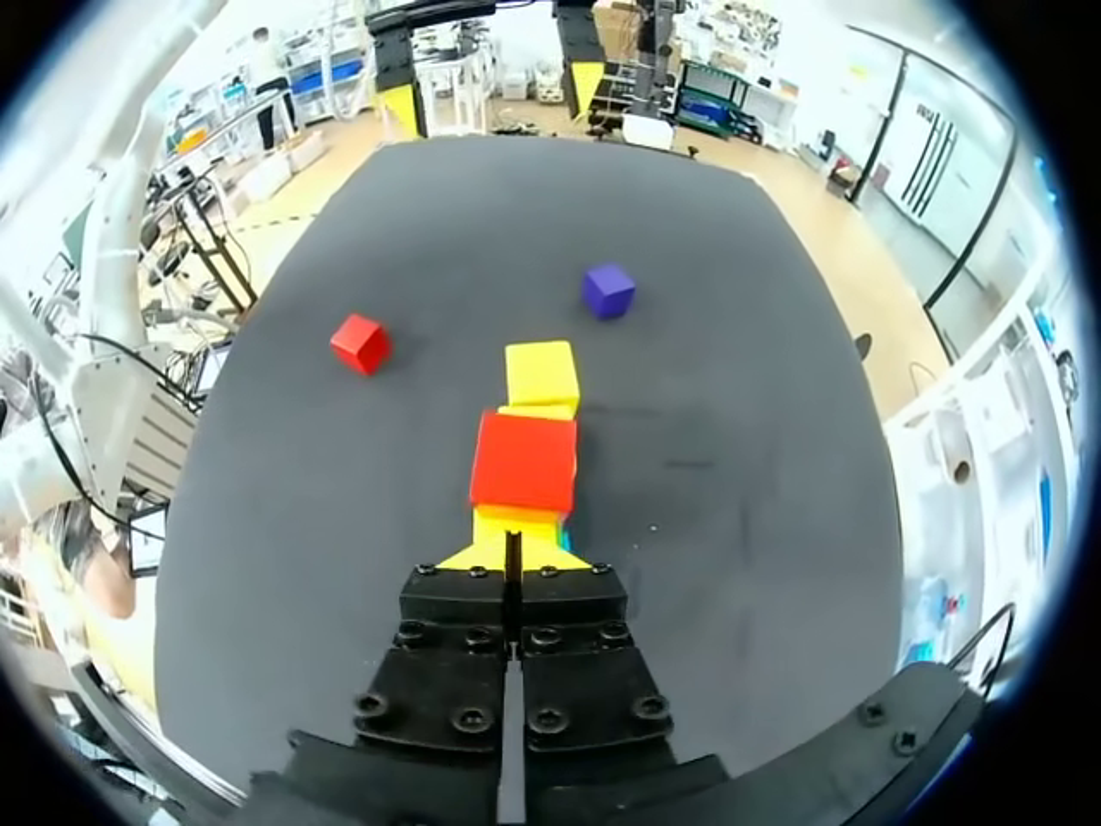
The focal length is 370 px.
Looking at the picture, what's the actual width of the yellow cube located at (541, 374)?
0.030 metres
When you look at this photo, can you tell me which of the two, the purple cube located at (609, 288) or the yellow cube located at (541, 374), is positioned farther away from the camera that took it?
the purple cube
